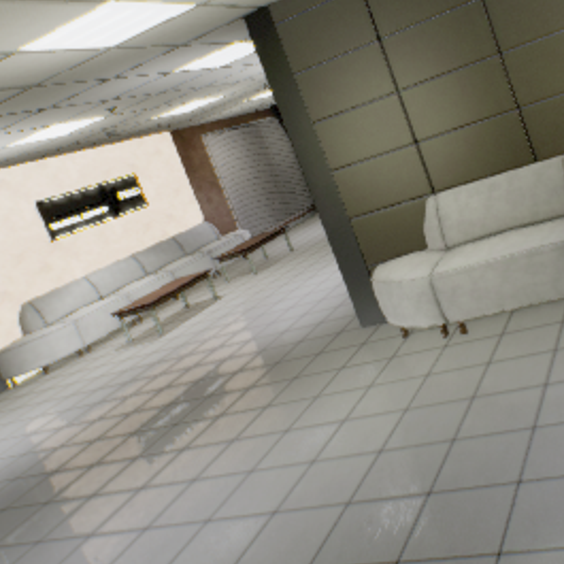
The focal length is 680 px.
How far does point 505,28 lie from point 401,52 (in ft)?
3.17

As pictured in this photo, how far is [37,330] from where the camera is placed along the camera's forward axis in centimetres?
1178

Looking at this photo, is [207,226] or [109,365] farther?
[207,226]

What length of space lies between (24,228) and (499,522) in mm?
10867

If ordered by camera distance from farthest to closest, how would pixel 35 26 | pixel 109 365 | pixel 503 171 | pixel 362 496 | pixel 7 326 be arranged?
1. pixel 7 326
2. pixel 109 365
3. pixel 503 171
4. pixel 35 26
5. pixel 362 496

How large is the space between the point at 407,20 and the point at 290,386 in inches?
134

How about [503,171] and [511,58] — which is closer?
[511,58]

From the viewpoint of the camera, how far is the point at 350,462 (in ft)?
14.4

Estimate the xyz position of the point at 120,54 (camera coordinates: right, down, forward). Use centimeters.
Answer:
(-144, -213, 646)

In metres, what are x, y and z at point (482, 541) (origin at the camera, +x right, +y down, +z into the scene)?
(0.92, 1.15, 3.10)

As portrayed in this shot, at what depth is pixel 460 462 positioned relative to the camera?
3.79 m

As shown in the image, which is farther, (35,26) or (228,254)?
(228,254)

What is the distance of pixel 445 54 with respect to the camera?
566cm

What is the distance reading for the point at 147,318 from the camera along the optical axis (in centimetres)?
1316

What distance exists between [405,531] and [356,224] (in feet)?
12.1

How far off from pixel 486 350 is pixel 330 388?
4.43 feet

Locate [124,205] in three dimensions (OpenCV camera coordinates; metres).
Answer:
(-2.98, -1.61, 14.28)

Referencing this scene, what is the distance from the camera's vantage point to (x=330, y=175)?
6.60 metres

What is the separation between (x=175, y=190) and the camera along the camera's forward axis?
15632 mm

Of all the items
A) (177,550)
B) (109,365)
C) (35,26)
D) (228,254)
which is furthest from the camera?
(228,254)

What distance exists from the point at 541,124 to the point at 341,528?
12.1 feet

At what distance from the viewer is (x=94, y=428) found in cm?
753

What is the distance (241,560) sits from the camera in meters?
3.89
